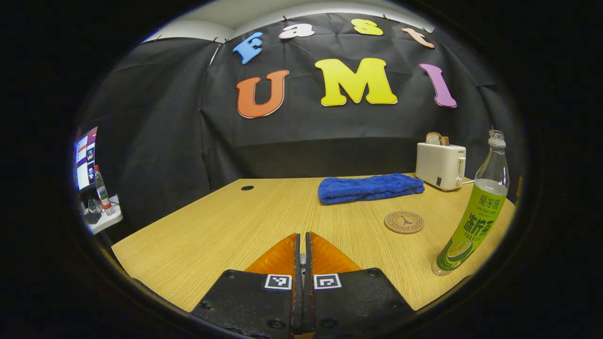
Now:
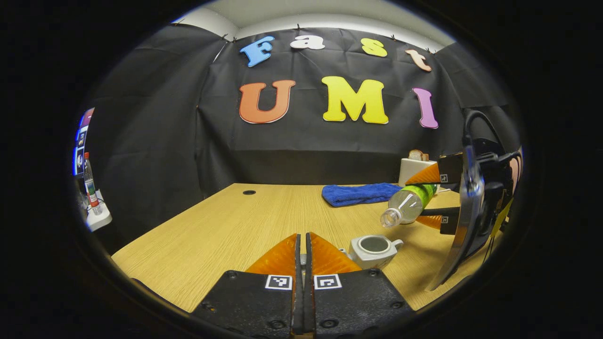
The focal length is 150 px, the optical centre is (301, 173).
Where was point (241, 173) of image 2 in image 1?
[247, 169]
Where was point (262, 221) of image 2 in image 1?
[242, 218]
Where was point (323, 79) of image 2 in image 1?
[316, 63]
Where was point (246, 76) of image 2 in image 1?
[241, 73]
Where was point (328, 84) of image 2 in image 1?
[322, 67]
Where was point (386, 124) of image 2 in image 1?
[395, 104]
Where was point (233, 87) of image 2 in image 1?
[230, 85]
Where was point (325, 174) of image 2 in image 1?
[331, 165]
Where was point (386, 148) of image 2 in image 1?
[398, 131]
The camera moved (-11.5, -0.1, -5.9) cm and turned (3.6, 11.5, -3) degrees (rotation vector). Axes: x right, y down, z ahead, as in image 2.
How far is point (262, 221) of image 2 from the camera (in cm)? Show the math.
Same point in image 1: (242, 218)
Lens distortion: too large to triangulate
Depth by eye ≈ 34.1 cm
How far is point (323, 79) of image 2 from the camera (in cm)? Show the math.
Same point in image 1: (316, 63)
Lens distortion: too large to triangulate
Depth by eye ≈ 60.9 cm
